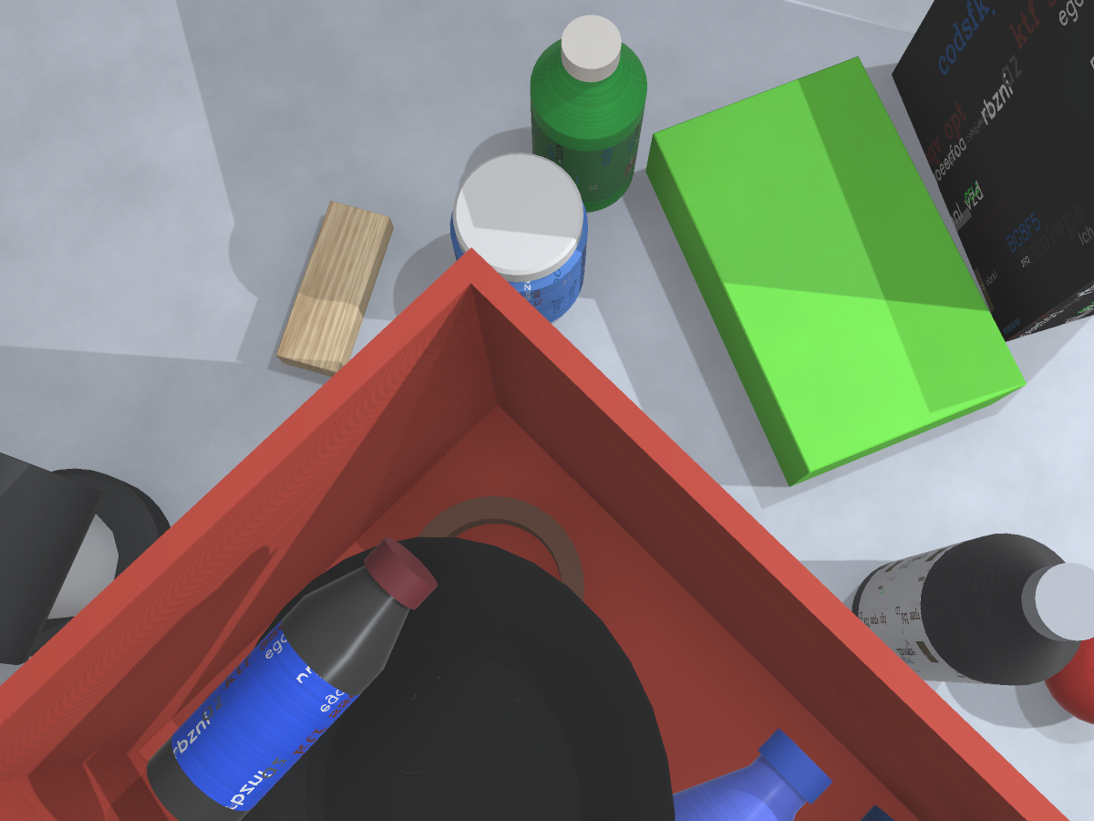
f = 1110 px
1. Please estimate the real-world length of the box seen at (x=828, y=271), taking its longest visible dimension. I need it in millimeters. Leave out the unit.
215
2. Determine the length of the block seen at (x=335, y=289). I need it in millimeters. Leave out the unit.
103
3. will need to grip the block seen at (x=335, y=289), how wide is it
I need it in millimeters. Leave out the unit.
41
